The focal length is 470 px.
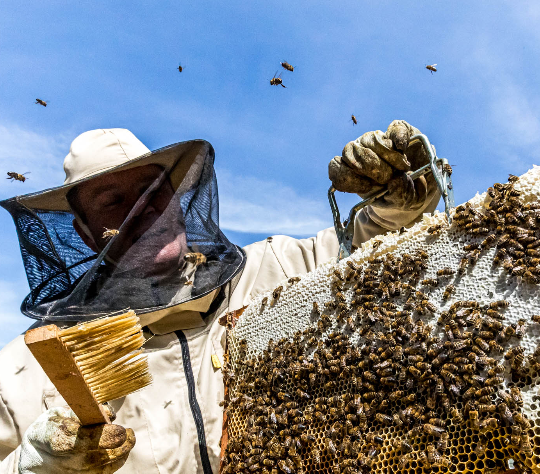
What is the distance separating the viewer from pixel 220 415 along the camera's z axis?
301 centimetres

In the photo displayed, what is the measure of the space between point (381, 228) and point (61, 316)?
2368mm

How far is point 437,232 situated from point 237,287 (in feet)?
6.57

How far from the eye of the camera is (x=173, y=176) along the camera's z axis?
370 centimetres

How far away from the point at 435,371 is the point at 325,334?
64 cm

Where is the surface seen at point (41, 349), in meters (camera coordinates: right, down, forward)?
(-0.78, 0.39, 1.63)

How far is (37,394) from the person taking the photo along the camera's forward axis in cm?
314

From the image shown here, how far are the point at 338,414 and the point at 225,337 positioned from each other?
4.12 ft

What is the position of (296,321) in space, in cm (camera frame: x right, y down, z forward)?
(15, 46, 253)

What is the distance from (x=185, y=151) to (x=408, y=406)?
96.2 inches

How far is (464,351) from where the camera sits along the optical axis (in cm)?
175

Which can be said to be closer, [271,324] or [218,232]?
[271,324]

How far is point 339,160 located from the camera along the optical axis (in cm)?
304

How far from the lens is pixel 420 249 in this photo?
2138 mm

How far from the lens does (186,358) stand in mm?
3162

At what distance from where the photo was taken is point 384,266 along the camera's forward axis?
7.25 ft

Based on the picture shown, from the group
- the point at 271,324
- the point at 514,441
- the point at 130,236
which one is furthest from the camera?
the point at 130,236

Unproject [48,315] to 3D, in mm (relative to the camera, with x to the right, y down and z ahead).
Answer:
(-1469, 525, 3189)

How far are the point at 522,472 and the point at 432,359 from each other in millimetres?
492

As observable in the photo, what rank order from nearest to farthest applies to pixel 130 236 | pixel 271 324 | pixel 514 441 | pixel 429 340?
1. pixel 514 441
2. pixel 429 340
3. pixel 271 324
4. pixel 130 236

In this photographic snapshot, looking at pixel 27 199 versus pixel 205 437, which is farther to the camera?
pixel 27 199

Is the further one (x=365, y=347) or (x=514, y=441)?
(x=365, y=347)

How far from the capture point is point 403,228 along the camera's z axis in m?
2.42
